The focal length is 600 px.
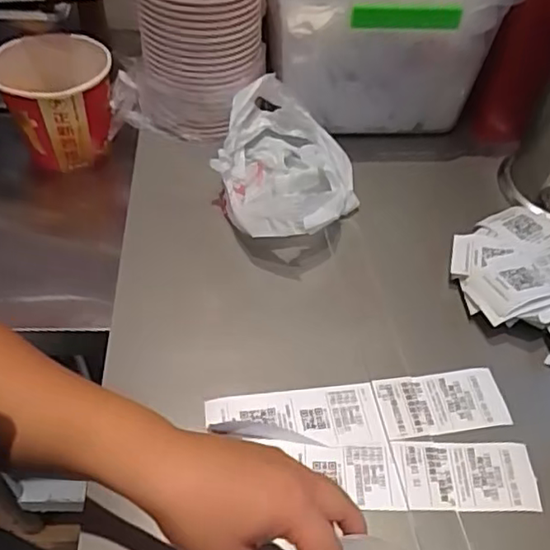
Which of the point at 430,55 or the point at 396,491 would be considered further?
the point at 430,55

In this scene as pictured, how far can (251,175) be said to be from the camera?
674 mm

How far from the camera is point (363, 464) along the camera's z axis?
0.45 meters

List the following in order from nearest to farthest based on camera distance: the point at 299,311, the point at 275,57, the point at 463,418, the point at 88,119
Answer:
the point at 463,418 < the point at 299,311 < the point at 88,119 < the point at 275,57

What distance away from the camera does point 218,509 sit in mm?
288

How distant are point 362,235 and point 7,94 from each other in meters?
0.43

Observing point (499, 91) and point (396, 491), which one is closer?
point (396, 491)

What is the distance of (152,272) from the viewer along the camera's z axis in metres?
0.60

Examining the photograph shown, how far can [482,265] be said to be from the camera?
56.9cm

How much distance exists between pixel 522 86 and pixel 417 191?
0.544 ft

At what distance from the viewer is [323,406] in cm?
48.4

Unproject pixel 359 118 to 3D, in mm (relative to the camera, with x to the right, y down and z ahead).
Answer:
(100, -184, 728)

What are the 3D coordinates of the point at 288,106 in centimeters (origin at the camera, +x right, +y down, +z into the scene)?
(1.5, -17.9, 66.3)

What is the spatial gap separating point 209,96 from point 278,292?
24.6 cm

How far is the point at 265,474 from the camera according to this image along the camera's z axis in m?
0.30

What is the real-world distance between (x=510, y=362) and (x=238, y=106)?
1.230 feet

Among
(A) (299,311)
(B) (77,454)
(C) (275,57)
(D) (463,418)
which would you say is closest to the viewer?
(B) (77,454)

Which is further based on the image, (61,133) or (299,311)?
(61,133)

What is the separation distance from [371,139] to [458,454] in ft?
1.33

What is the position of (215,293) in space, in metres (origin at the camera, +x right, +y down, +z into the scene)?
(-0.058, 0.019, 0.595)

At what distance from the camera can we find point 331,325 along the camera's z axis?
0.58 m

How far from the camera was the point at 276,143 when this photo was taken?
67.0 cm

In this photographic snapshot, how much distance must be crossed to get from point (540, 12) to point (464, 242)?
25.1 cm
